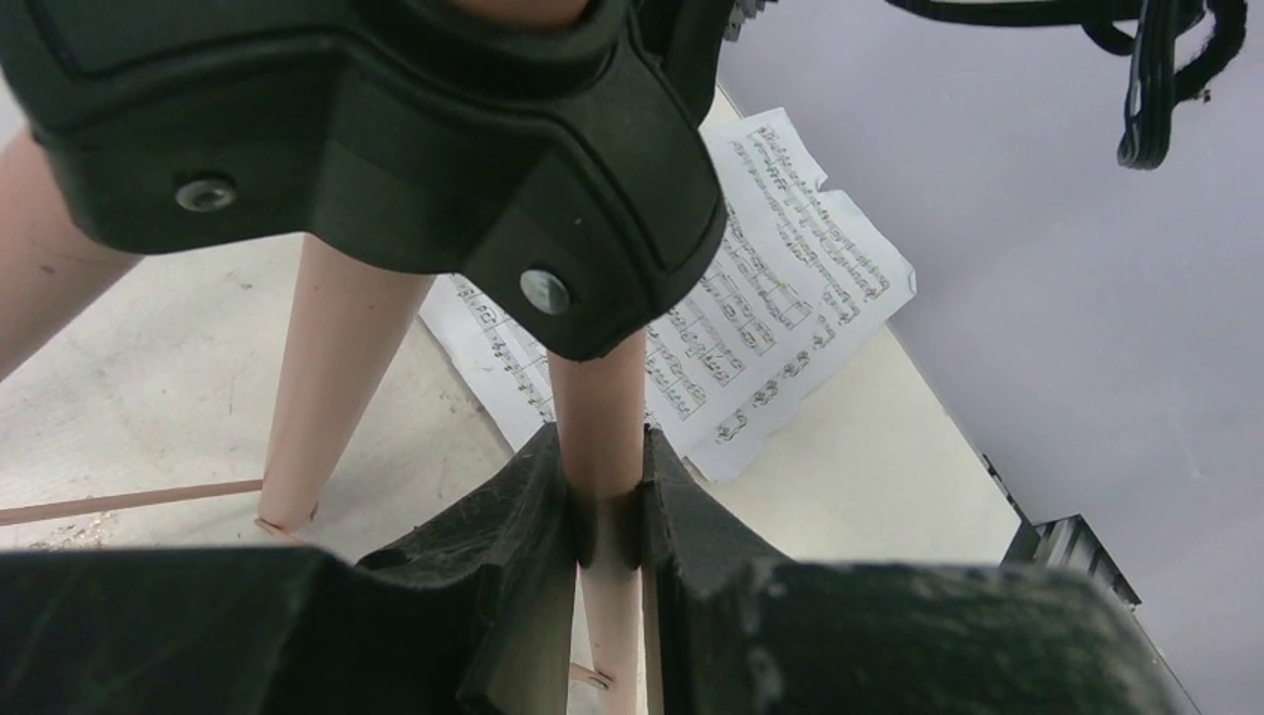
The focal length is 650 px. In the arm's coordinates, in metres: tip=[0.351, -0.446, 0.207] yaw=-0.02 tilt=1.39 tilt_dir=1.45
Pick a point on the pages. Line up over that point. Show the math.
Pages: at (746, 285)
Going straight down, the gripper lands at: (410, 565)
Offset right in the picture ~ 0.203 m
Offset up in the picture ~ 0.217 m
Picture right, in the arm's axes = (cos(yaw), sin(yaw)) = (cos(-0.02), sin(-0.02)) = (1.000, -0.020)
Picture up, in the arm's axes = (-sin(yaw), cos(yaw)) = (0.020, 1.000)
Move = offset right * picture right + offset up * picture up = 0.203 * (1.000, -0.020) + 0.217 * (0.020, 1.000) = (0.207, 0.213) m
Goal = tip + move = (0.351, -0.446) + (0.207, 0.213) = (0.558, -0.233) m
Distance to move = sqrt(0.207**2 + 0.213**2) = 0.297 m
Lined up to begin with (within 0.02 m)? 0.297 >= 0.02, so no
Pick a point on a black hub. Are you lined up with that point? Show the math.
Black hub: at (371, 149)
Going straight down, the gripper lands at: (410, 565)
Offset right in the picture ~ -0.065 m
Offset up in the picture ~ -0.016 m, ignoring height (the point only appears above the landing spot because of the viewpoint)
Picture right, in the arm's axes = (cos(yaw), sin(yaw)) = (cos(-0.02), sin(-0.02)) = (1.000, -0.020)
Picture up, in the arm's axes = (-sin(yaw), cos(yaw)) = (0.020, 1.000)
Move = offset right * picture right + offset up * picture up = -0.065 * (1.000, -0.020) + (-0.016) * (0.020, 1.000) = (-0.065, -0.015) m
Goal = tip + move = (0.351, -0.446) + (-0.065, -0.015) = (0.286, -0.461) m
Distance to move = sqrt((-0.065)**2 + (-0.015)**2) = 0.067 m
Lined up (within 0.02 m)? 0.067 >= 0.02, so no
